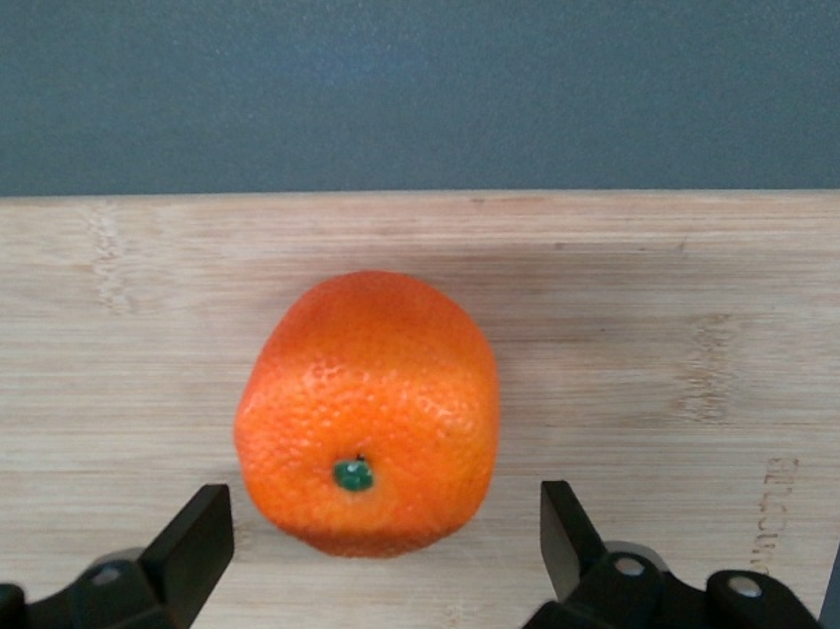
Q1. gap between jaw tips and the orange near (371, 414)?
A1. approximately 2.6 inches

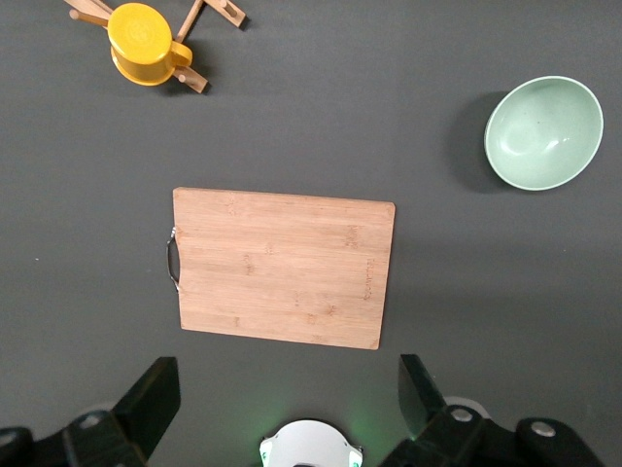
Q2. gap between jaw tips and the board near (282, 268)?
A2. approximately 16.5 inches

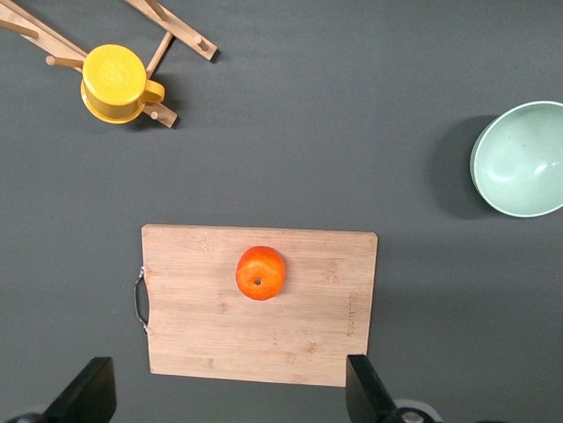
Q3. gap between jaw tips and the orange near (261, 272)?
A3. approximately 13.5 inches

